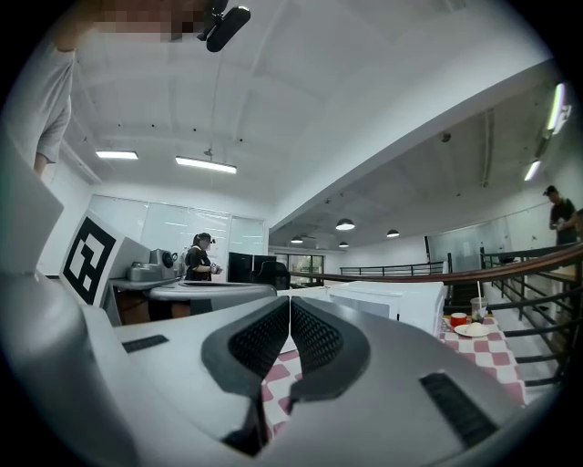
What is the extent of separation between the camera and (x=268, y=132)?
2.516 meters

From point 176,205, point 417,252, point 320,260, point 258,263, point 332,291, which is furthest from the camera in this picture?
point 320,260

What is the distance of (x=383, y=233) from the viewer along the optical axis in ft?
16.197

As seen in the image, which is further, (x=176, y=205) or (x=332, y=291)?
(x=176, y=205)

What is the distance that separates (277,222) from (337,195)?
77.26 inches

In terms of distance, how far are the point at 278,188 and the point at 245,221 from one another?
127.5 cm

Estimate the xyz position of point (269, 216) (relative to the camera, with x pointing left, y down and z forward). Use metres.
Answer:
(0.696, -0.450, 3.867)

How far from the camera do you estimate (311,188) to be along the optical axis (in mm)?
2176

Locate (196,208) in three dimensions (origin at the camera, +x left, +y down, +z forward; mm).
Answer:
(2494, -615, 3070)

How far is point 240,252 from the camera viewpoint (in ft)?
11.296

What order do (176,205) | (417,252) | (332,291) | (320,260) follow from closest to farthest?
1. (332,291)
2. (176,205)
3. (417,252)
4. (320,260)

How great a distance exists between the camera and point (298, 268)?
5.591 m

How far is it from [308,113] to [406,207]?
4.666 m

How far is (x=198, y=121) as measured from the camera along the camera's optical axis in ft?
6.596

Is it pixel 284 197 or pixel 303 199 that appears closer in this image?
pixel 303 199

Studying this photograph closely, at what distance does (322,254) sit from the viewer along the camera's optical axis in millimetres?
6031

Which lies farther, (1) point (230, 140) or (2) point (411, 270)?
(2) point (411, 270)

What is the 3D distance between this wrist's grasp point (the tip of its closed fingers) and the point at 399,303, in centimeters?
40.9

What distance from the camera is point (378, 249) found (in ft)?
17.176

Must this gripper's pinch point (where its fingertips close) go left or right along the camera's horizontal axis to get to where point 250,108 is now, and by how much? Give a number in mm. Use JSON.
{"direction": "left", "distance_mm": 777}

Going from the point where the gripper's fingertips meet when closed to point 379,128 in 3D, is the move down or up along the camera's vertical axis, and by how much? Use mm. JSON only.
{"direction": "up", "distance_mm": 1139}

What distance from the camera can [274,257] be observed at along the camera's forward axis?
2.006 m

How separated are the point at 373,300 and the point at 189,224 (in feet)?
12.596

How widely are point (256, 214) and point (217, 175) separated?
5.186ft

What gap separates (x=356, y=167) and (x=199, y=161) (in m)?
2.634

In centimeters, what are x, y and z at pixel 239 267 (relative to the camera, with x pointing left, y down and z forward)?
(68.6, 44.6, 163.6)

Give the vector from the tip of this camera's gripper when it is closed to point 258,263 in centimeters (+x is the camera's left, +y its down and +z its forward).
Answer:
(49.9, 38.9, 180.4)
